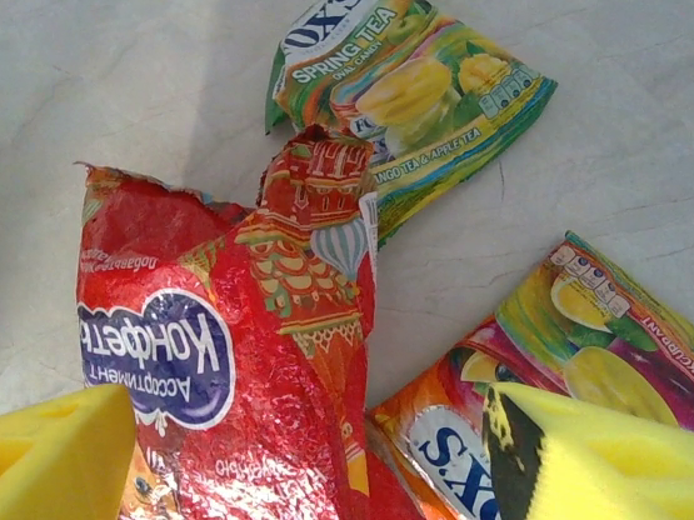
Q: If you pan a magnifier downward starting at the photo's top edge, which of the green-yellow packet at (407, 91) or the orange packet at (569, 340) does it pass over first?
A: the green-yellow packet
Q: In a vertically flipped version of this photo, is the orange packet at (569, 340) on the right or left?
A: right
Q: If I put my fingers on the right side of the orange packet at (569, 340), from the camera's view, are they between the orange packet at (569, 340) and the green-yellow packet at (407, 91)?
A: no
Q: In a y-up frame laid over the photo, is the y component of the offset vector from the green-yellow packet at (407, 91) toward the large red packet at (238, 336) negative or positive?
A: negative
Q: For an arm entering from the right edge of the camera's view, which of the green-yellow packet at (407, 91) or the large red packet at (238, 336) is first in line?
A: the green-yellow packet
